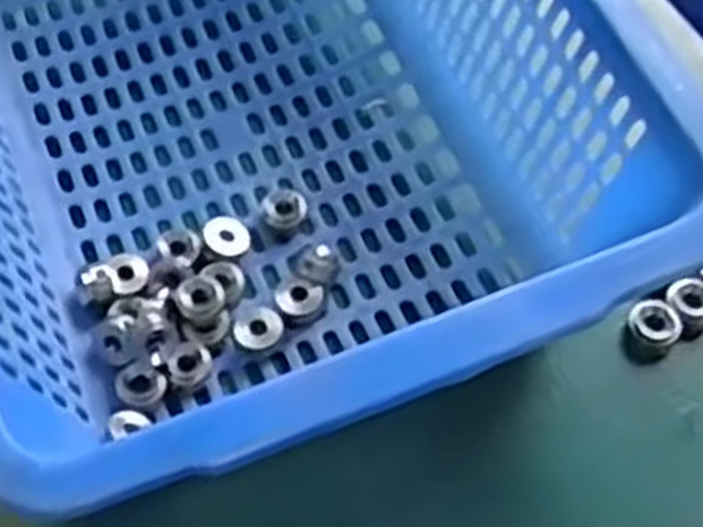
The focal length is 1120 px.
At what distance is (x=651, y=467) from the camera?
0.461 meters

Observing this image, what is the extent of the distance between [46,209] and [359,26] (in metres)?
0.175

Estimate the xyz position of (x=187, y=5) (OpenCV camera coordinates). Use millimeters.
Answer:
(-84, -131, 554)

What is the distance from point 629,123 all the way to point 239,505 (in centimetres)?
22.0

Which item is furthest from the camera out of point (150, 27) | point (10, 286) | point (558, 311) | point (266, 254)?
point (150, 27)

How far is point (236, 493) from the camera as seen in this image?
1.571 feet

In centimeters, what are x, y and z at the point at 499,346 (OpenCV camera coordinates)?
(4.3, 2.4, 35.2)

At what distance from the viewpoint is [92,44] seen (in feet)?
1.773

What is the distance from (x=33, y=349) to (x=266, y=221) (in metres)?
0.130

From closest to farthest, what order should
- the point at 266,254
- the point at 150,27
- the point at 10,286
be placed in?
1. the point at 10,286
2. the point at 266,254
3. the point at 150,27

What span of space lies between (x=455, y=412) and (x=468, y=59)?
0.152 metres

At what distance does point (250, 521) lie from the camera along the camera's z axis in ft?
1.568

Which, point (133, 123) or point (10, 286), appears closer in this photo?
point (10, 286)

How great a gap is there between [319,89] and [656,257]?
8.51 inches

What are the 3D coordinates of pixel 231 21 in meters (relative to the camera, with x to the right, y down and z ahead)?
(-0.061, -0.122, 0.551)

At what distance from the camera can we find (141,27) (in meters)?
0.548

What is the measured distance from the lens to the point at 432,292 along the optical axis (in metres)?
0.480

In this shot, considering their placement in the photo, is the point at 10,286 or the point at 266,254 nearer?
the point at 10,286

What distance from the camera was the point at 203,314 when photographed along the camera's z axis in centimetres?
45.9

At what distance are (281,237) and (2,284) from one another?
137 millimetres

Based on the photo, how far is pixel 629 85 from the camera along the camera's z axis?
0.406 m

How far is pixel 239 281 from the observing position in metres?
0.474
